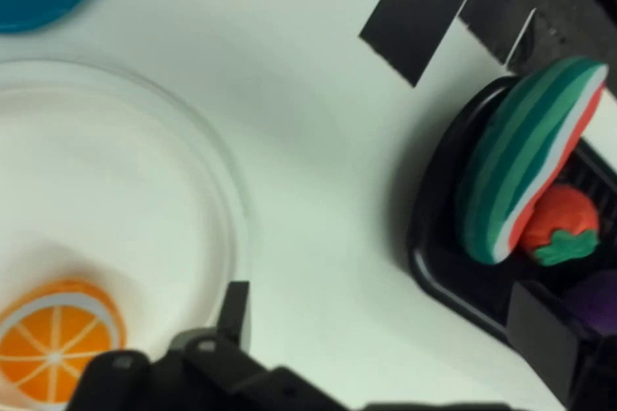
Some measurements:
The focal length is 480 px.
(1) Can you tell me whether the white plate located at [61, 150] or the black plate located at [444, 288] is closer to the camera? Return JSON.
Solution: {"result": "white plate"}
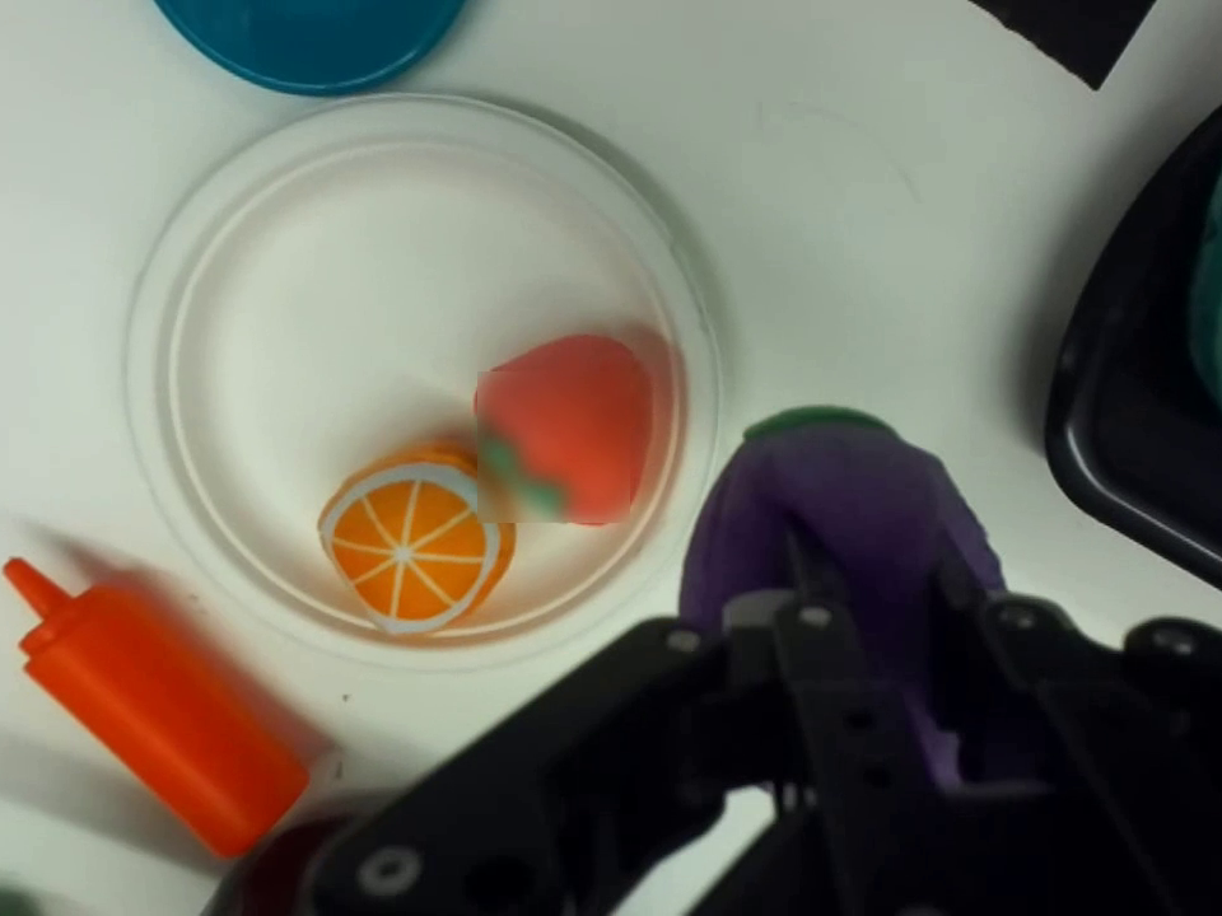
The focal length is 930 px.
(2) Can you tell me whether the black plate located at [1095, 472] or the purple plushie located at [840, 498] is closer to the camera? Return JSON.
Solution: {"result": "purple plushie"}
